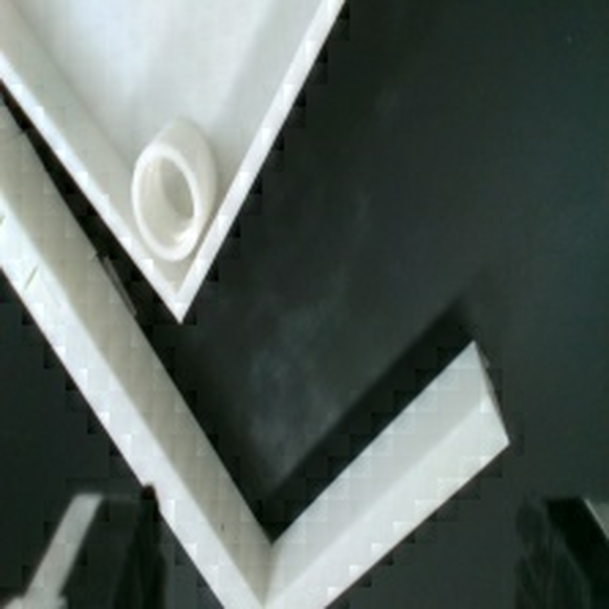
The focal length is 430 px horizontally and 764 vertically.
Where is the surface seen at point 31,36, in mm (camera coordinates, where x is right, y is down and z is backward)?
(-130, -71, -206)

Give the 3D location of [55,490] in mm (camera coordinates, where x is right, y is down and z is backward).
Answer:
(-167, 70, -293)

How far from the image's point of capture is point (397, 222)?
8.71 inches

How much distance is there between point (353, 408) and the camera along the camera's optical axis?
25.3 centimetres

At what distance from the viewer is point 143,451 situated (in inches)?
9.47

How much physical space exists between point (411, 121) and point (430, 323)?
6.4 cm

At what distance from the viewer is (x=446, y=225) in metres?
0.219

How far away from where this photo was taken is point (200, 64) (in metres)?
0.205

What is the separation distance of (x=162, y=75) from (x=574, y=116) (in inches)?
7.67

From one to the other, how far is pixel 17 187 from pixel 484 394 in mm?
241

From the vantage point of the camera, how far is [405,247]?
0.735ft

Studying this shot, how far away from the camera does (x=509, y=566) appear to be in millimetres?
275

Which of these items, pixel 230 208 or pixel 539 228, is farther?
pixel 539 228

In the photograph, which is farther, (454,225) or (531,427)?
(531,427)

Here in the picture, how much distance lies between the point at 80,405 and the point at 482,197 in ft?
0.801

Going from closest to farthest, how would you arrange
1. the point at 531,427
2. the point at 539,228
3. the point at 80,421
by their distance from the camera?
the point at 539,228
the point at 531,427
the point at 80,421

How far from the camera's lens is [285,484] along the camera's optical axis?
27.3 centimetres

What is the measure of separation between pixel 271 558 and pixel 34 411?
0.160 meters

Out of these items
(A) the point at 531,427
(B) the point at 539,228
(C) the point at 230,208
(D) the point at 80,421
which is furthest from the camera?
(D) the point at 80,421

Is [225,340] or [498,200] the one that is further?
[225,340]

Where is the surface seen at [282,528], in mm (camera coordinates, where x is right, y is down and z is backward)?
(-14, 82, -281)

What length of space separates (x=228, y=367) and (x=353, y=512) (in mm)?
86

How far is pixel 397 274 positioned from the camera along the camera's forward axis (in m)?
0.229
